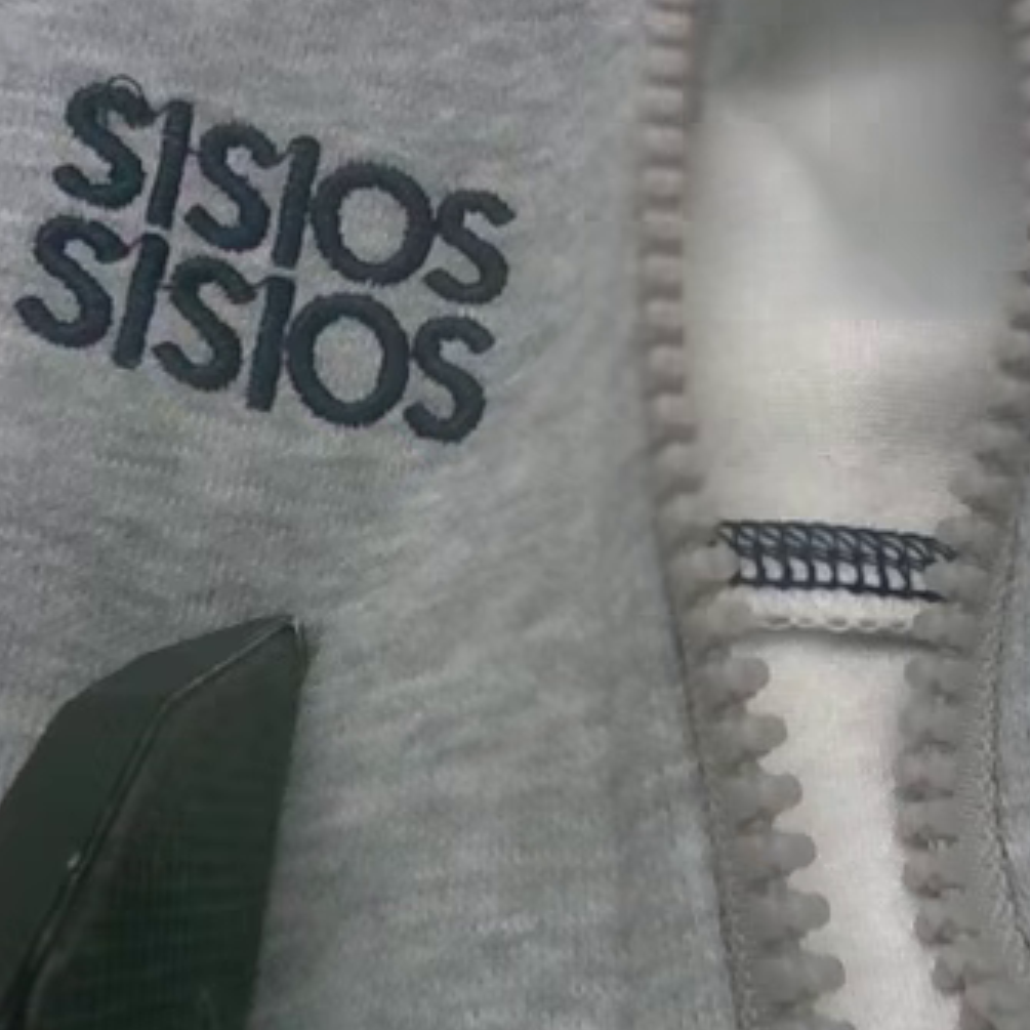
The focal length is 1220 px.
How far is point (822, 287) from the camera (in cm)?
9.9
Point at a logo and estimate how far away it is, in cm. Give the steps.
Pixel: (204, 296)
Edges: (73, 209), (494, 338)
Size in pixels = √((494 - 73)² + (338 - 209)²) = 440 px
True size ≈ 3.7 cm
Distance = focal length × true size / size in pixels = 1220 × 3.7 / 440 = 10.3 cm
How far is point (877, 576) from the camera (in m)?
0.090
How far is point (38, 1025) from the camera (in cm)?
5.8
